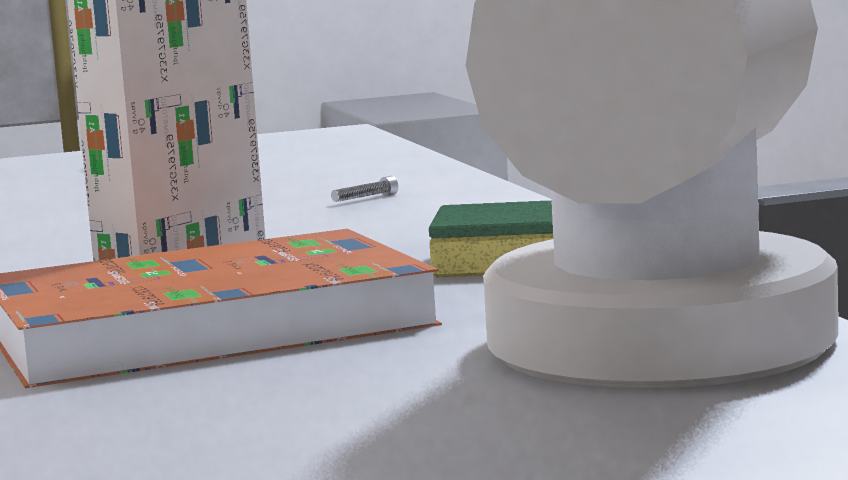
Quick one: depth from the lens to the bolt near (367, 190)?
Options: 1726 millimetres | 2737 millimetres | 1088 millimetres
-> 1088 millimetres
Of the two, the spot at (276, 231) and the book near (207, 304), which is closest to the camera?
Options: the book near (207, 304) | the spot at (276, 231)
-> the book near (207, 304)
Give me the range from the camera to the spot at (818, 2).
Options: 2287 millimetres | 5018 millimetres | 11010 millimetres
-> 5018 millimetres
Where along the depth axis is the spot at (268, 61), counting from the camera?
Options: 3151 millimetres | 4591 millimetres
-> 4591 millimetres
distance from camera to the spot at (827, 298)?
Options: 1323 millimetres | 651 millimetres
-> 651 millimetres
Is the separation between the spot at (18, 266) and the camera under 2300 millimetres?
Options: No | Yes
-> Yes
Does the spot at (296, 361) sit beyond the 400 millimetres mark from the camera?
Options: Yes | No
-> Yes
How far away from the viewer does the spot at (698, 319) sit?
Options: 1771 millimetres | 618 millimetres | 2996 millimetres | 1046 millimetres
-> 618 millimetres
